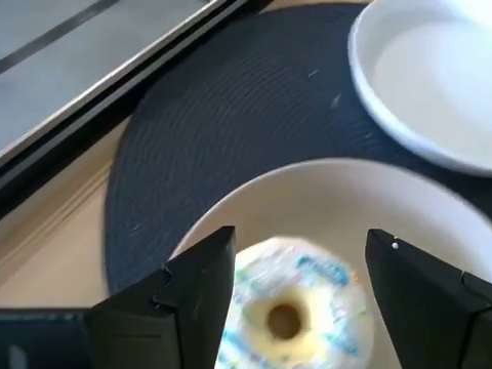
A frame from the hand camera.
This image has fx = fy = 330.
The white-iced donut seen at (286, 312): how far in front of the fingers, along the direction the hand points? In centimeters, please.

~2.9 cm

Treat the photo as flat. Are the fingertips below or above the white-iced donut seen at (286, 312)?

above

